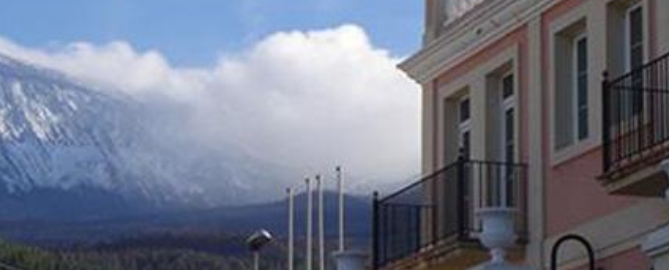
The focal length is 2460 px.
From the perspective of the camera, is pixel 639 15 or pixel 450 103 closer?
pixel 639 15

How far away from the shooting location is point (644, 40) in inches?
849

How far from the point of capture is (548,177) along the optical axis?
23.4 meters

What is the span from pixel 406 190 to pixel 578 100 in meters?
2.89

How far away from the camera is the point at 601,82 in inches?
841

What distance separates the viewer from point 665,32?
69.1ft

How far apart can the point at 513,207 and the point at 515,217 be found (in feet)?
1.21

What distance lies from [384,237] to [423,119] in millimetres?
1955

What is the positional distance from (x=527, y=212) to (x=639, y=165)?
4.12 m

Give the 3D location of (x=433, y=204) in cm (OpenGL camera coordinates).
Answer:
(102, -72, -2552)

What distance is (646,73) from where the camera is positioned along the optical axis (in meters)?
20.8

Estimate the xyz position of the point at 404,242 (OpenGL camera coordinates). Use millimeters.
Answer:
(736, -1125, -25862)

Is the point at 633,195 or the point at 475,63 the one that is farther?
the point at 475,63

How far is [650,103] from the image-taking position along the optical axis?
66.8 ft

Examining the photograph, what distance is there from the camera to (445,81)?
2642 cm

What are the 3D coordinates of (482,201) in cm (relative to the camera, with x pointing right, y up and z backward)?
(148, -67, -2482)

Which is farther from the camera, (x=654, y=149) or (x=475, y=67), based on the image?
(x=475, y=67)

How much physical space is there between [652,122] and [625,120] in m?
0.67

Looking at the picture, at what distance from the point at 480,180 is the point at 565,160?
82.3 inches

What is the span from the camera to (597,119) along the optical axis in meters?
22.3

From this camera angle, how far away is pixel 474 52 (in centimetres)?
2554
